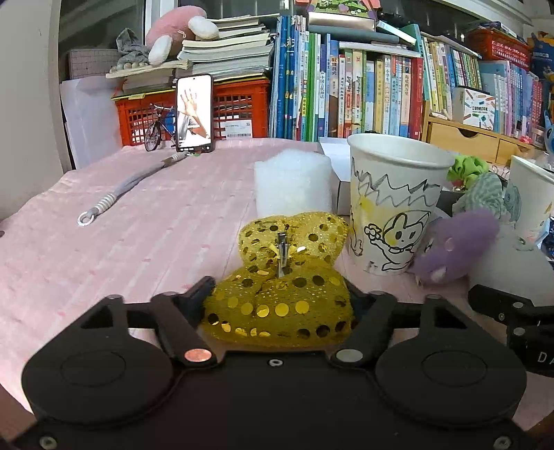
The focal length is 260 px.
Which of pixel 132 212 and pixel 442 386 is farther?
pixel 132 212

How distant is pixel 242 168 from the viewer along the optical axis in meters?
0.376

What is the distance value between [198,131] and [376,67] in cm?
42.7

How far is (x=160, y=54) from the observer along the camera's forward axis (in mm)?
408

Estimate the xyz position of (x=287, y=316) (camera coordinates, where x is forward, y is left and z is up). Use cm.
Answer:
(10.6, -0.5, -4.2)

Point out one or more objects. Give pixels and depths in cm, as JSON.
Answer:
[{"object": "gold sequin bow", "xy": [284, 277], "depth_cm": 12.4}, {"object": "drawn-on paper cup", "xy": [395, 204], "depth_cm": 14.3}, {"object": "pink cloth", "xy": [104, 249], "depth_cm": 19.8}]

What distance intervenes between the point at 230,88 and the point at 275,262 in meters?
0.460

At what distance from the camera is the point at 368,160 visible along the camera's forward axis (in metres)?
0.140

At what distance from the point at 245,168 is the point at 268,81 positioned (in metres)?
0.226

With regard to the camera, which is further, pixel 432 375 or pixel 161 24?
pixel 161 24

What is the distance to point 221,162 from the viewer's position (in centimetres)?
39.8

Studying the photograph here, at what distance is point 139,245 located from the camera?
20.4cm

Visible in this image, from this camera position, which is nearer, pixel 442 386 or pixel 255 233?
pixel 442 386

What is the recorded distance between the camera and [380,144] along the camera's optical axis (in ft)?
0.591

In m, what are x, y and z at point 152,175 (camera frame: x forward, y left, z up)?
(0.359, 0.187, 0.066)

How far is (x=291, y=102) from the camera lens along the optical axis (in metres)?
0.515

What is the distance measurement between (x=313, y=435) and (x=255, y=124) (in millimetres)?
542

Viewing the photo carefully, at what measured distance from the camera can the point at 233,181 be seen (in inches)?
12.84
